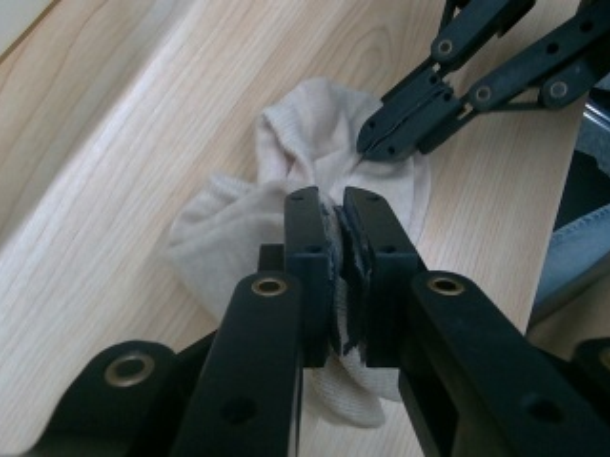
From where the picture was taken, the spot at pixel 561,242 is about 28.3 cm away.
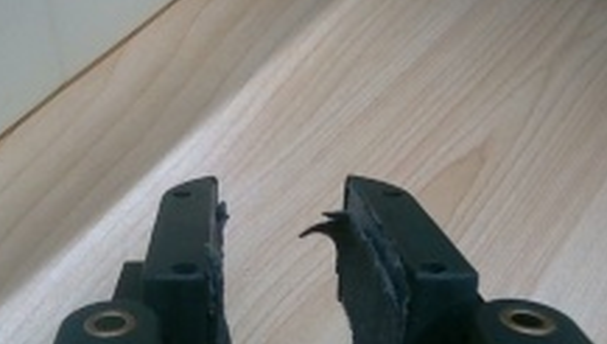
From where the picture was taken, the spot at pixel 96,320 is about 7.2 cm away.
